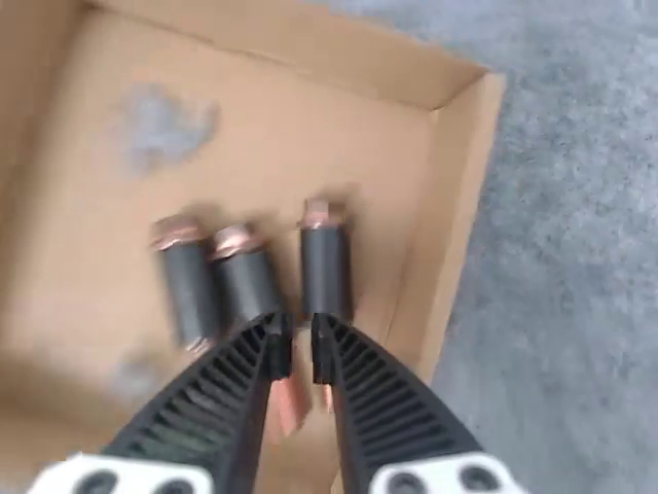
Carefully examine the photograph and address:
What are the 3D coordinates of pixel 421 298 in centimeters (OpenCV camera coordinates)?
(2.8, 1.8, 16.0)

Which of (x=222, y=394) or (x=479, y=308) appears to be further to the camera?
(x=479, y=308)

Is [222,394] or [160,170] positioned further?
[160,170]

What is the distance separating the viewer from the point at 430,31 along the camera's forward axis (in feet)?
0.623

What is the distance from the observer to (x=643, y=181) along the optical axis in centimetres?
19.3

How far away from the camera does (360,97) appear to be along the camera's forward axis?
18.4 centimetres

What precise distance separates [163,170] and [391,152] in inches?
3.47

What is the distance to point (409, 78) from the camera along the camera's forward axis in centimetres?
16.7

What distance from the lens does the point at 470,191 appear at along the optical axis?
15.1 cm

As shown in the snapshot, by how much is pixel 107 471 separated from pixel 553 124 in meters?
0.193

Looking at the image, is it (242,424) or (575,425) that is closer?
(242,424)

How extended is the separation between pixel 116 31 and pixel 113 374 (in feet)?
0.423

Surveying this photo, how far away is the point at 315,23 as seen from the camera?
0.487ft

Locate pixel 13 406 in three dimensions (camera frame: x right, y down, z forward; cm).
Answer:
(-11.2, 5.4, 15.9)

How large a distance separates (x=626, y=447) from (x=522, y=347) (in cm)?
5.7

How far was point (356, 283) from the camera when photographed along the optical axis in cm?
18.2

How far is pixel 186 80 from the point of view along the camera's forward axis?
0.585 feet

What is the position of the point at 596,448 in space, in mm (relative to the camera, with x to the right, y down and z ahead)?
(100, 78, 181)

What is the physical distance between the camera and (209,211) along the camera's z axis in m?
0.177

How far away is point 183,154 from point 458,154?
0.102 meters

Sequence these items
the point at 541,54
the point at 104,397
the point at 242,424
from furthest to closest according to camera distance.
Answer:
the point at 541,54, the point at 104,397, the point at 242,424

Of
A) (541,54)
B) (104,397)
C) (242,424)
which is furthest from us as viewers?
(541,54)
